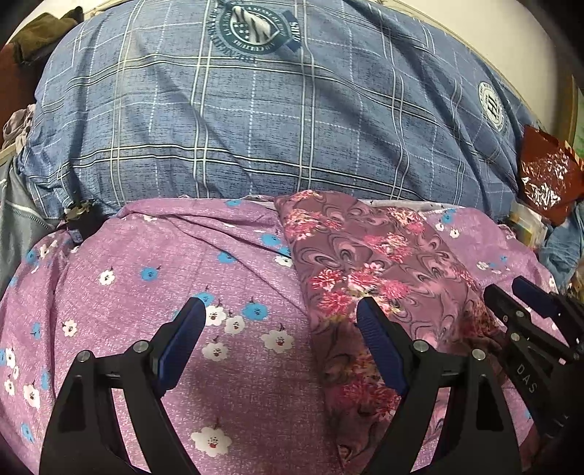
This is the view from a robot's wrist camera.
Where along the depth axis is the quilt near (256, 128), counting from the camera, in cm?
27
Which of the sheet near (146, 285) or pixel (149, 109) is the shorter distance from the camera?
sheet near (146, 285)
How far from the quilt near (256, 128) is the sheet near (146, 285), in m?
0.23
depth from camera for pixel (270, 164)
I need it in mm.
289
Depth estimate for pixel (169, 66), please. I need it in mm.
223
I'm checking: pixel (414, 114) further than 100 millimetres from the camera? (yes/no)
Yes
